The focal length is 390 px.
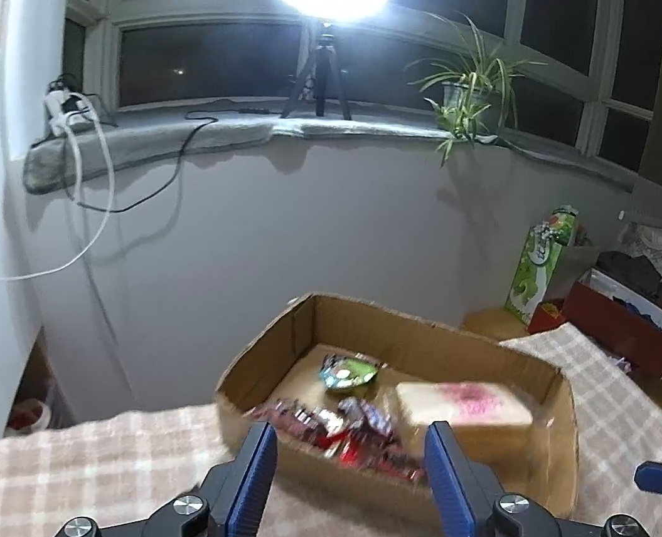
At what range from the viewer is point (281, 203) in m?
0.657

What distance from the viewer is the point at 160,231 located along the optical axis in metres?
0.605

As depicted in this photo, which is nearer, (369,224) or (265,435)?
(265,435)

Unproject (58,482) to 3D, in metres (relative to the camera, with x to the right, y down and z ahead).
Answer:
(-0.218, 0.153, 0.210)

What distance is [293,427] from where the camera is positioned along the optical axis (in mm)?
248

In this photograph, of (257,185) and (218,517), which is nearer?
(218,517)

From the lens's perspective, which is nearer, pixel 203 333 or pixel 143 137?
pixel 143 137

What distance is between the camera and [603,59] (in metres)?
1.493

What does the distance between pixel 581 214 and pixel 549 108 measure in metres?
1.048

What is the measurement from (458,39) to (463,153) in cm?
97.0

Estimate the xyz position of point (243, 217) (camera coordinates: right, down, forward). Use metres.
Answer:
(-0.149, -0.090, 0.645)

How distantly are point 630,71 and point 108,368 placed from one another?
2.578 m

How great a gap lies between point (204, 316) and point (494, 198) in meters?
0.657

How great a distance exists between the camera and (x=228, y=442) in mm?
259

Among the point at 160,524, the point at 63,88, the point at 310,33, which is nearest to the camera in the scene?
the point at 160,524

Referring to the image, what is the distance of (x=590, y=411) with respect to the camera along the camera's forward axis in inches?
12.68

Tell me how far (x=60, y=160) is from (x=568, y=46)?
210.6 centimetres

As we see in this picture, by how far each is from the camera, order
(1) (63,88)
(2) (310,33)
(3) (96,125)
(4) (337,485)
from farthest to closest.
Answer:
(2) (310,33) → (1) (63,88) → (3) (96,125) → (4) (337,485)

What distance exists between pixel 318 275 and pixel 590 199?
2.615 feet

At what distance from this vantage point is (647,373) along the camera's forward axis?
0.630 metres

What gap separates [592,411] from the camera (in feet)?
1.053

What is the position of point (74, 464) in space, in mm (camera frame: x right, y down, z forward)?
(-208, 144, 228)

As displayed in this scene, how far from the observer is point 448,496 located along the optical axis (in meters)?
0.076
